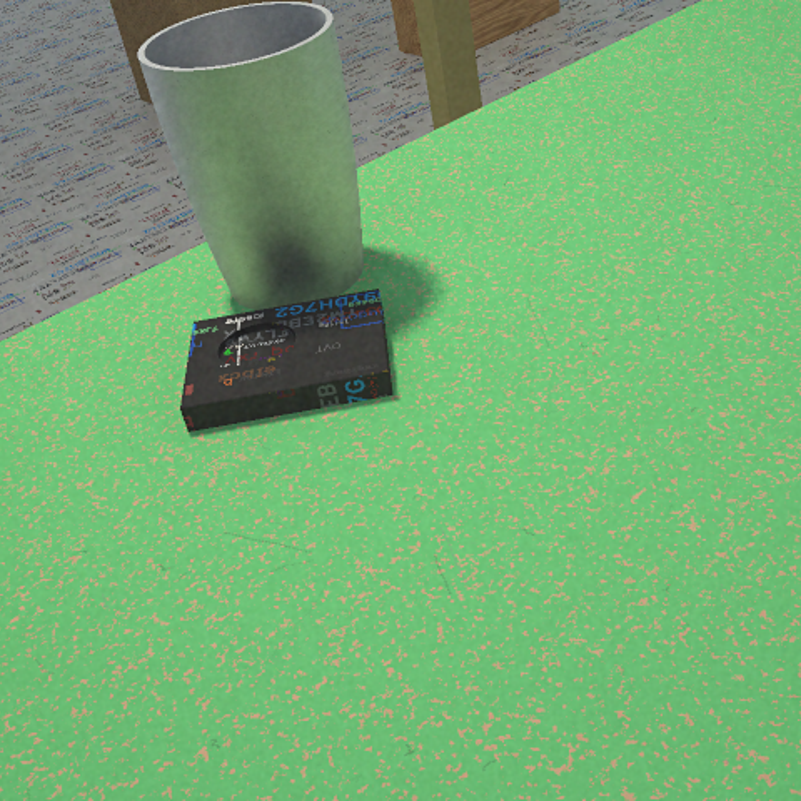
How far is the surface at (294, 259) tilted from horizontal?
83°
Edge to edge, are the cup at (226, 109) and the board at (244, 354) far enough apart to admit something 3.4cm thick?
no
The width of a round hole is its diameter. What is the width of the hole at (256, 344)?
4.0cm
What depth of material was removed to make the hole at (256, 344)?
0.4cm
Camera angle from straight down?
55°
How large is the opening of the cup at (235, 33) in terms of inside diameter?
9.2cm
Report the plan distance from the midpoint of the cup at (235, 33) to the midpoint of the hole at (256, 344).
9.2cm
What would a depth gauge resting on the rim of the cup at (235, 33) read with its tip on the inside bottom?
13.4cm
